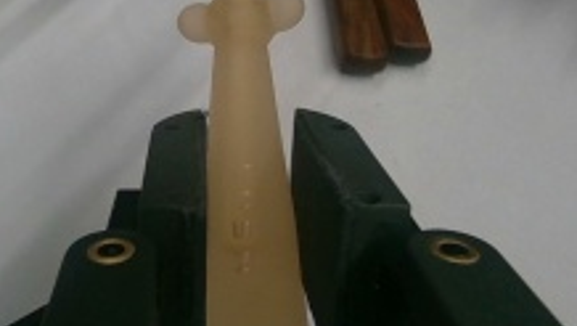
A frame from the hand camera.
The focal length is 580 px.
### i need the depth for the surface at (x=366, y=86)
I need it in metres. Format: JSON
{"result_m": 0.202}

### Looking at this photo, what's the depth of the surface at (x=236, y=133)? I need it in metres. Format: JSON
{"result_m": 0.095}

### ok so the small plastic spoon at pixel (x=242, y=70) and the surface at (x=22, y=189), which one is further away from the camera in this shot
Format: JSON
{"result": "surface at (x=22, y=189)"}

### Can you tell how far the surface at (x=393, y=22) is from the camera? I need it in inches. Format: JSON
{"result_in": 8.0}

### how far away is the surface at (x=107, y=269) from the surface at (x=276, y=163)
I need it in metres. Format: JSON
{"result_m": 0.037}

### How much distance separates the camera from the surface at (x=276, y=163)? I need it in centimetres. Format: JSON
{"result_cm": 9.4}

